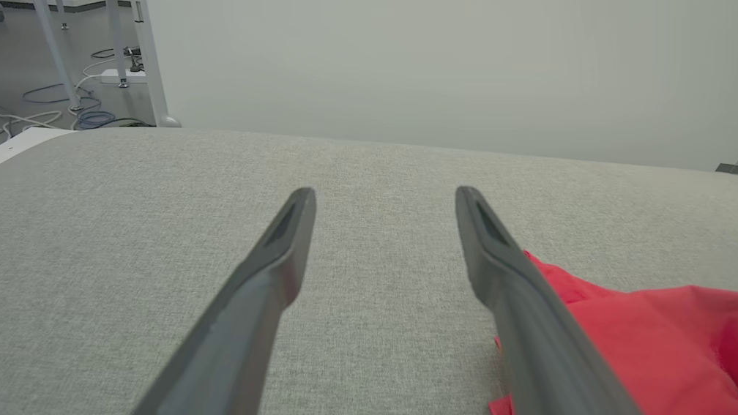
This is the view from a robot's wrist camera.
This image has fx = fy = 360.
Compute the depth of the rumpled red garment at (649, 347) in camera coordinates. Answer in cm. The rumpled red garment at (649, 347) has a depth from the camera of 21 centimetres.
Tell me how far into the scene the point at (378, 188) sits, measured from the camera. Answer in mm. The point at (378, 188) sits 356 millimetres from the camera.
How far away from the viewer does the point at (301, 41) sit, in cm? From the lens, the point at (301, 41) is about 60 centimetres away.
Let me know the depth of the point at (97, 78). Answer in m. The point at (97, 78) lies at roughly 1.44 metres from the camera.
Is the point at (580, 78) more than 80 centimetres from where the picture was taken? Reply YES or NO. NO
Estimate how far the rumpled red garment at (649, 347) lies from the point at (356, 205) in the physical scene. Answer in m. Between the point at (356, 205) and the rumpled red garment at (649, 347), the distance is 0.23 metres.
